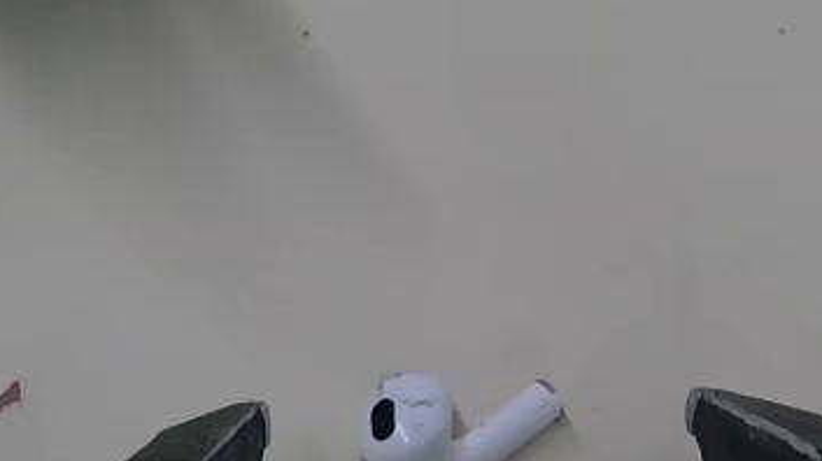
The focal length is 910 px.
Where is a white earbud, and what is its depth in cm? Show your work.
Location: (408, 448)
Edge pixels: (359, 433), (541, 433)
Size in the image = 541 − 359 = 182 px
Real size ≈ 2.7 cm
Distance = focal length × real size ÷ size in the image = 910 × 2.7 ÷ 182 = 13.5 cm
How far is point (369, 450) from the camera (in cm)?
13.1
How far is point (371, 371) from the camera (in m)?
0.142
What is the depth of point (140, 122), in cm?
16.3
